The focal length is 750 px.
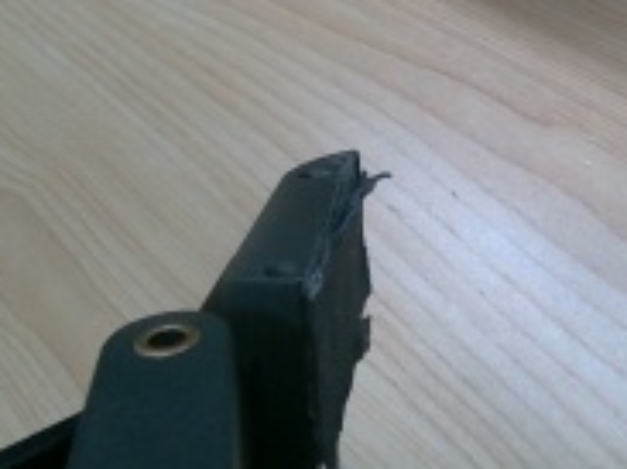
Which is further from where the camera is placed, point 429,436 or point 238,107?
point 238,107

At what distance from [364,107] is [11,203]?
0.120 meters

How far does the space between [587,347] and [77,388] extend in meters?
0.135

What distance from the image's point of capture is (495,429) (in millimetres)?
170

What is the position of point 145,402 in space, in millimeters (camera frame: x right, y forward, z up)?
(-13, 66, -14)

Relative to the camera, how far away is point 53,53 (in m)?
0.298

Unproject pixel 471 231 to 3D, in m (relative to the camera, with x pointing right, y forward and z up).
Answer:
(0.042, 0.197, 0.001)

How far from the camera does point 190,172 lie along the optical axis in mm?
243

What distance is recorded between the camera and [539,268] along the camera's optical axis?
18.4cm

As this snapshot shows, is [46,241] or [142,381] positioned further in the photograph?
[46,241]

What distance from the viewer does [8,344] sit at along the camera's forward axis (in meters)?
0.234

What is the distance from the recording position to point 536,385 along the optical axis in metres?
0.171

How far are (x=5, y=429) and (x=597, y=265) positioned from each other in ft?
0.528

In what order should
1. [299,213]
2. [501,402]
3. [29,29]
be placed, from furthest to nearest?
[29,29] → [501,402] → [299,213]

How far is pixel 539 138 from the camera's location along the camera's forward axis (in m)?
0.203

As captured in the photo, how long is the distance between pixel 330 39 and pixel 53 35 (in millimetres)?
116

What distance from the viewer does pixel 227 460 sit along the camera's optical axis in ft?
0.194

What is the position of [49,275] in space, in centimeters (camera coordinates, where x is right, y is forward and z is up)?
(-7.6, 24.2, -1.1)

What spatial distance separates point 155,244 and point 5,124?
0.299ft

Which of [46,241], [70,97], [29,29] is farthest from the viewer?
[29,29]

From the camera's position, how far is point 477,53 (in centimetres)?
22.6

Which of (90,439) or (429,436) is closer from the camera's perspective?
(90,439)

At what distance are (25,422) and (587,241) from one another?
155 mm
